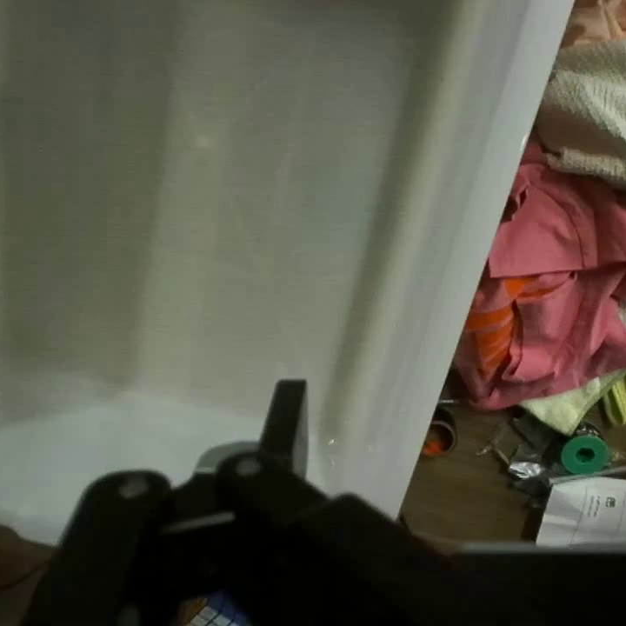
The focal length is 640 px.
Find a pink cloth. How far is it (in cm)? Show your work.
Pixel: (576, 257)
Opposite edges: (538, 396), (609, 188)
Apparent size = sqrt((609 - 538)**2 + (396 - 188)**2) = 220 px
True size ~ 20.3 cm
Distance = focal length * true size / apparent size = 640 * 20.3 / 220 = 59.1 cm
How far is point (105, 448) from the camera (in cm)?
34.3
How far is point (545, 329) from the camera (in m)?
0.571
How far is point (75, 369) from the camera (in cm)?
37.6
